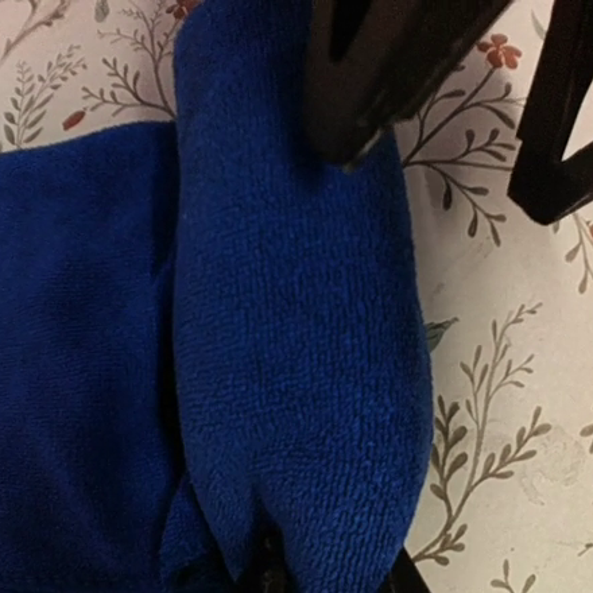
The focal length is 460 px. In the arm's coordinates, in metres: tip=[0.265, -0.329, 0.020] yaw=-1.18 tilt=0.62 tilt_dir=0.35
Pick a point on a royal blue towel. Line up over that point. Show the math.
Royal blue towel: pixel (82, 364)
Spot straight below the gripper: (330, 549)
Error right in the picture: about -0.062 m
Error up in the picture: about 0.042 m
Picture right, in the arm's axes = (cos(yaw), sin(yaw)) = (cos(-1.18), sin(-1.18)) = (0.381, -0.925)
Picture up, in the arm's axes = (-sin(yaw), cos(yaw)) = (0.925, 0.381)
Move = error right * picture right + error up * picture up = -0.062 * (0.381, -0.925) + 0.042 * (0.925, 0.381) = (0.015, 0.073) m
Goal = tip + move = (0.265, -0.329) + (0.015, 0.073) = (0.280, -0.256) m
Length of the move = sqrt(0.015^2 + 0.073^2) = 0.075 m
Lined up before moving (within 0.02 m)? 0.075 >= 0.02, so no
